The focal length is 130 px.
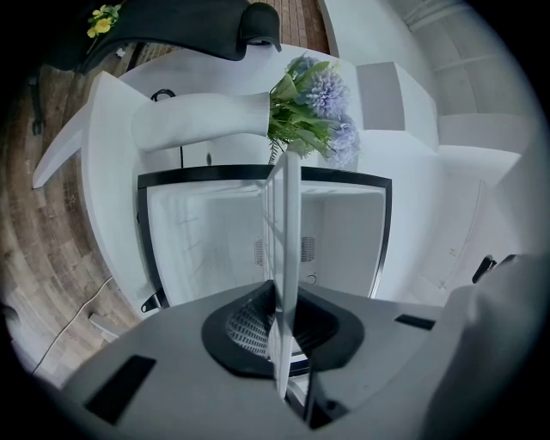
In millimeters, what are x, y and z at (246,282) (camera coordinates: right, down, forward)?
(-98, 212, 392)

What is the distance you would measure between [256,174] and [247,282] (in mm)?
359

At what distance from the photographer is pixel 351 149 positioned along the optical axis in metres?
0.144

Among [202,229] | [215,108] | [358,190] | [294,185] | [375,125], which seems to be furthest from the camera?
[375,125]

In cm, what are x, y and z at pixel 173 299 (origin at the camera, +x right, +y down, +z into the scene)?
(-17.6, 14.0, 16.4)

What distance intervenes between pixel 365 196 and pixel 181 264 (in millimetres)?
394

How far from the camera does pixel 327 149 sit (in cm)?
15.8

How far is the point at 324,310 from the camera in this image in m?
0.060

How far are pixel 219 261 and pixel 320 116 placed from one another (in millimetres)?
411

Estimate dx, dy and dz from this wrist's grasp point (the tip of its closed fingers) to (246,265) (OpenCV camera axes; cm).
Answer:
(-10.2, 9.6, 27.6)

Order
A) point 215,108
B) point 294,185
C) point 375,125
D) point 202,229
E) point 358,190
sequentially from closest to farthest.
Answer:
1. point 294,185
2. point 215,108
3. point 358,190
4. point 202,229
5. point 375,125

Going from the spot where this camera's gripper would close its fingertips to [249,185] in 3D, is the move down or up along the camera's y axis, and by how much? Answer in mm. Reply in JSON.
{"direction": "up", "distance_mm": 97}

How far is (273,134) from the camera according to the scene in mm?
198

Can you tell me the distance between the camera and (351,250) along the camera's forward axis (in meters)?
0.290

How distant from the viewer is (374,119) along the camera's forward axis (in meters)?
0.435

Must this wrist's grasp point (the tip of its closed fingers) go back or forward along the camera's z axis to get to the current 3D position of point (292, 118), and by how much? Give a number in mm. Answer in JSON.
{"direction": "forward", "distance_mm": 34}

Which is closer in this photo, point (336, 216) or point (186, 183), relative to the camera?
point (186, 183)

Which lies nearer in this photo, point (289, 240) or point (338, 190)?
point (289, 240)

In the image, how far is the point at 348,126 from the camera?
0.119m

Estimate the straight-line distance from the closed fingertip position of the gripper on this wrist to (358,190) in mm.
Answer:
194

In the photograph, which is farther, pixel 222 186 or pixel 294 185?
pixel 222 186

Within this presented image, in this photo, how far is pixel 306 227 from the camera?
40.3 cm

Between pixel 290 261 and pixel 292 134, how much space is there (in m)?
0.197

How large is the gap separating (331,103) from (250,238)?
0.356 metres

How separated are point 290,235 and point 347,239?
0.958ft

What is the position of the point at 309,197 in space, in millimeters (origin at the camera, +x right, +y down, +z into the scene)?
(100, -61, 379)

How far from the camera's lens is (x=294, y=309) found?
0.078m
